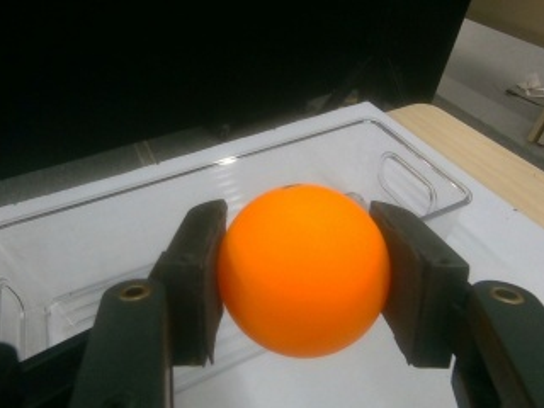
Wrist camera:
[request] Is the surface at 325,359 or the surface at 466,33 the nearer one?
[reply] The surface at 325,359, I think.
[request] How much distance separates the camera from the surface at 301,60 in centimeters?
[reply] Maybe 123.4 cm.
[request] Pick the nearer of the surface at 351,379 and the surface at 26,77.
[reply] the surface at 351,379
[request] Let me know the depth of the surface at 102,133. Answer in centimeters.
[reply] 114.1 cm.
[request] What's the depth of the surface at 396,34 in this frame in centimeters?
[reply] Depth: 124.2 cm.
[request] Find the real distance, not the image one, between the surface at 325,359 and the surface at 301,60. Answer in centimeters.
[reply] I'd say 116.7 cm.
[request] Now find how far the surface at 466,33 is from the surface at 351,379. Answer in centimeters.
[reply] Roughly 278.8 cm in a straight line.
